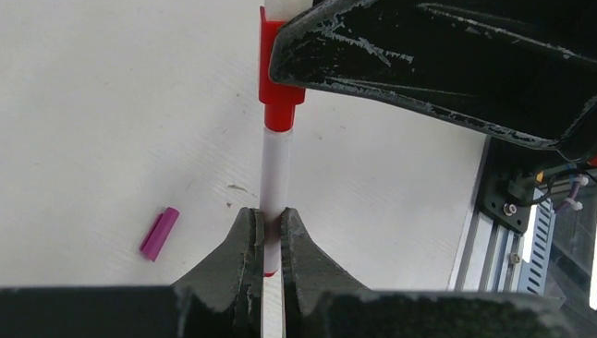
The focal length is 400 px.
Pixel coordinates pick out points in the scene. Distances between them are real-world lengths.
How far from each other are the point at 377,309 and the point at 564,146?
103 millimetres

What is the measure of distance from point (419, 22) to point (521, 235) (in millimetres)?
444

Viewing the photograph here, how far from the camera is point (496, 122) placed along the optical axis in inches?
4.38

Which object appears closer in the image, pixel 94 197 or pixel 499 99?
pixel 499 99

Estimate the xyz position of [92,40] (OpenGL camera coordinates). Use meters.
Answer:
(-0.169, 0.106, -0.319)

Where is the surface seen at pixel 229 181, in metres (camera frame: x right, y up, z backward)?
(-0.059, -0.011, -0.338)

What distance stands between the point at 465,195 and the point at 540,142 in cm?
35.7

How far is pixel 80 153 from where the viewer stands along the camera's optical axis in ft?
0.967

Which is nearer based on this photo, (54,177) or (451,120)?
(451,120)

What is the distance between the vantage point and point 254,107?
1.202 ft

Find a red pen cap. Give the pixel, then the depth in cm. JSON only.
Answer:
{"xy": [280, 98], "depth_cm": 11.2}

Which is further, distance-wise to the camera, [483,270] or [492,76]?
[483,270]

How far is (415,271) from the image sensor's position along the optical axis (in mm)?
393

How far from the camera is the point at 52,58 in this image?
0.302 m

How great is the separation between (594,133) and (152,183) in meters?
0.282

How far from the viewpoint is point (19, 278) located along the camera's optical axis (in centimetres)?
25.9

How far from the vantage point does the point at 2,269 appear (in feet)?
0.841

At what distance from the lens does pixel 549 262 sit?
48.6 cm
